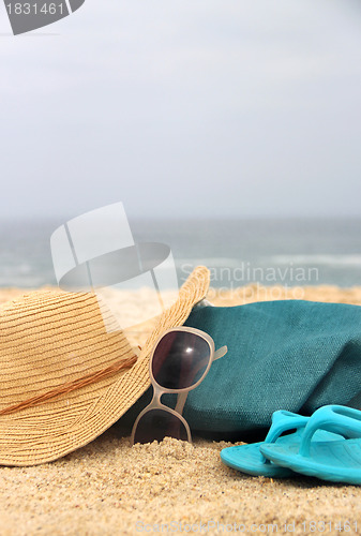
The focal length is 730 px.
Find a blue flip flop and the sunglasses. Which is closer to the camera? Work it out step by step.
Blue flip flop: at (273, 436), depth ≈ 65.4 cm
Sunglasses: at (175, 377), depth ≈ 73.7 cm
Comparison: 65.4 < 73.7
Closer: blue flip flop
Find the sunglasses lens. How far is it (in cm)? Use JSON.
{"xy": [180, 359], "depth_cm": 73.9}
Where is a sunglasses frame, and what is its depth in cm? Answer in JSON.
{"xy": [178, 391], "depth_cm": 73.3}
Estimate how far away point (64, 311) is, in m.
0.806
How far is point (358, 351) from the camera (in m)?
0.752
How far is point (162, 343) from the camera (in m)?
0.742
